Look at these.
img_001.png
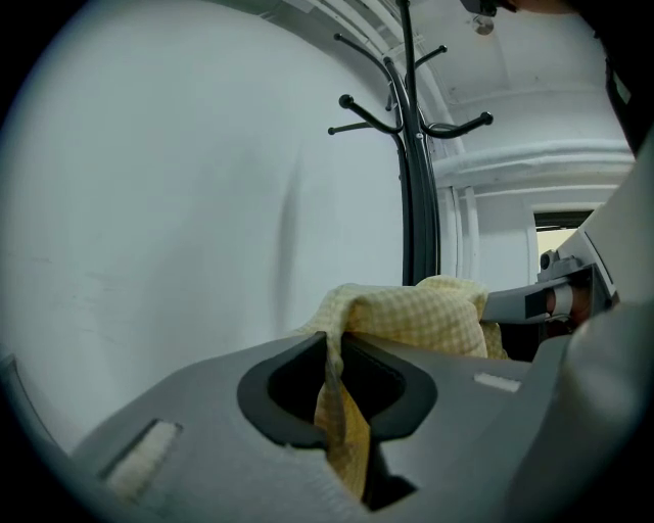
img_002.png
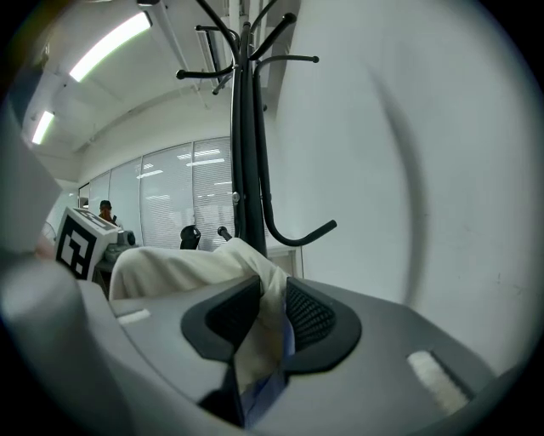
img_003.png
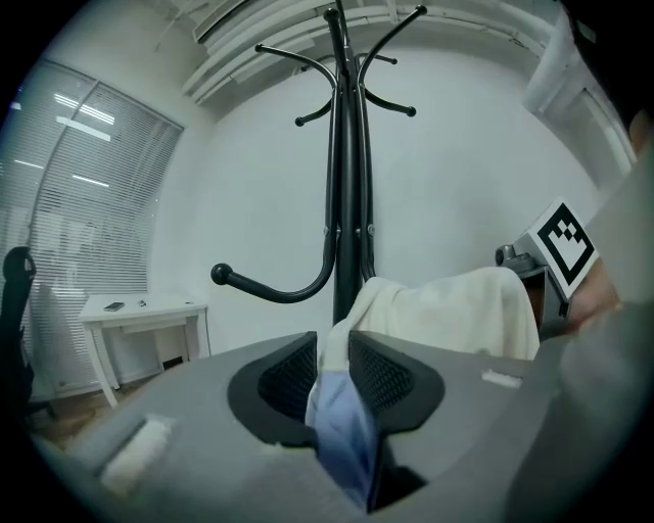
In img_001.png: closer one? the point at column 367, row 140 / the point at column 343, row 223 The point at column 343, row 223
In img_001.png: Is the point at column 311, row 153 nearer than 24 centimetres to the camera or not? No
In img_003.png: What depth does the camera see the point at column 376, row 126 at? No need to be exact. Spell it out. Fifty-seven centimetres
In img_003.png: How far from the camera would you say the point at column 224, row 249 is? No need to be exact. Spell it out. Eighty-seven centimetres
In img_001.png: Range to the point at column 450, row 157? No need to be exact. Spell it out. Ninety-four centimetres
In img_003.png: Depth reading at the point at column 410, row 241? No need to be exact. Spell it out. Fifty centimetres
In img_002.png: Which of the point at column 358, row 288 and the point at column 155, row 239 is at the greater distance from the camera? The point at column 155, row 239
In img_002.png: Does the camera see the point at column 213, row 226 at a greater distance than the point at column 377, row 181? Yes
